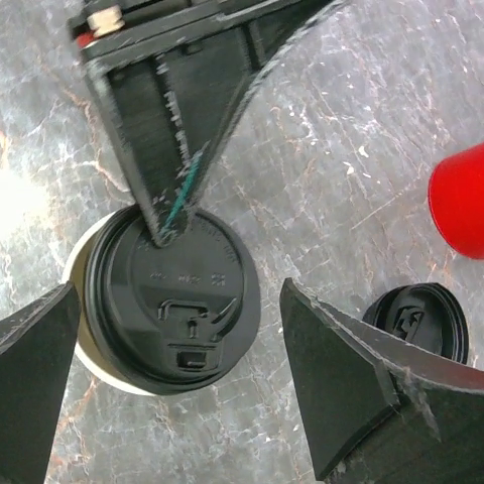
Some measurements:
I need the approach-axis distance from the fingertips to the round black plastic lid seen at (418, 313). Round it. 10 cm.
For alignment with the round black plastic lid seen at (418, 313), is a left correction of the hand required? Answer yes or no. No.
